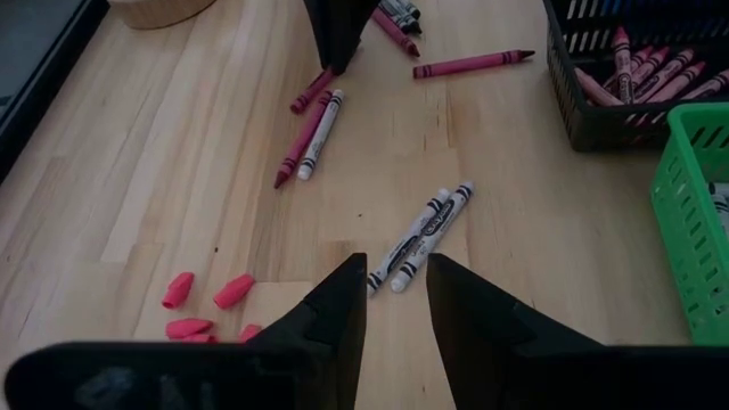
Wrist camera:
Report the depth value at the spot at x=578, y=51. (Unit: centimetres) roughly 26.4 centimetres
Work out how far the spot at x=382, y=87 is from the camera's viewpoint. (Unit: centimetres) roughly 29.5 centimetres
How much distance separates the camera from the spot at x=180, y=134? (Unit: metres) roughly 0.310 metres
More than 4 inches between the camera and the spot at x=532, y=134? yes
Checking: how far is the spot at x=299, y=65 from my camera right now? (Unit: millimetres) roughly 328 millimetres
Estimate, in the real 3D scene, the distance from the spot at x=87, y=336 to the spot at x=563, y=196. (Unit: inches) roughly 12.2 inches
